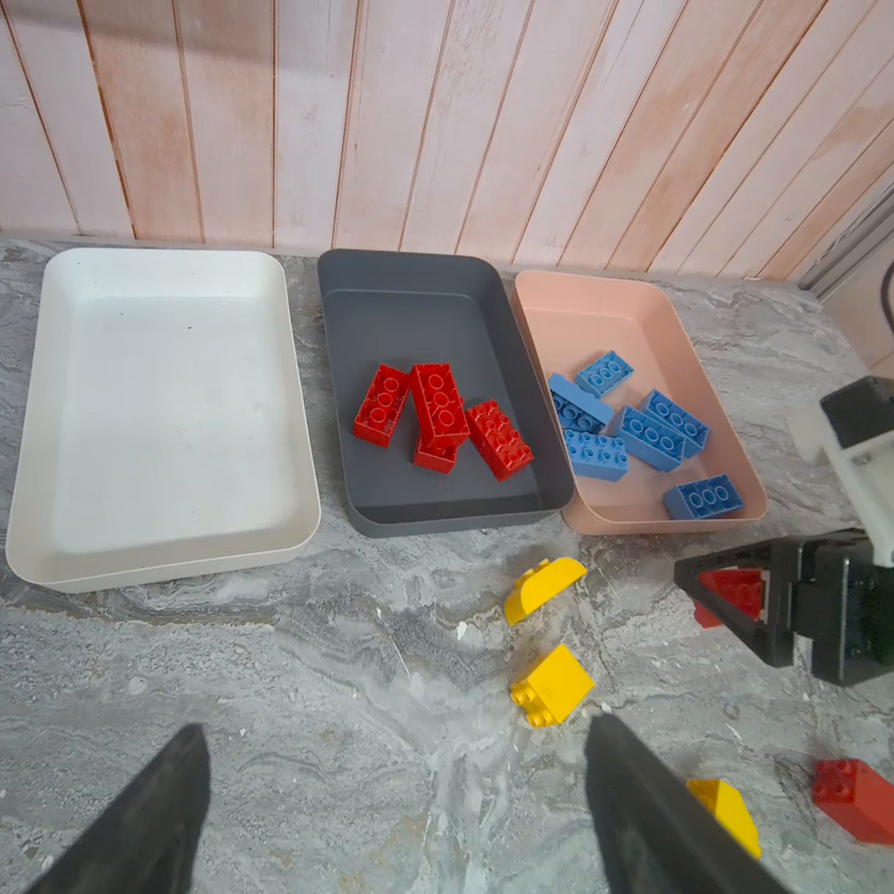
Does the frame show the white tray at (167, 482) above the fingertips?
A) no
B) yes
B

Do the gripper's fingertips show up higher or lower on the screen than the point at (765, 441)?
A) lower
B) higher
A

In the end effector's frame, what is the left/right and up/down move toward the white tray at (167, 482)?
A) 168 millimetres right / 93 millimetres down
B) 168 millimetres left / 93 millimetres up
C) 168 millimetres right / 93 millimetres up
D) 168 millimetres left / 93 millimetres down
D

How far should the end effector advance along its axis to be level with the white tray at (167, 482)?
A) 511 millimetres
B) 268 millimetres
B

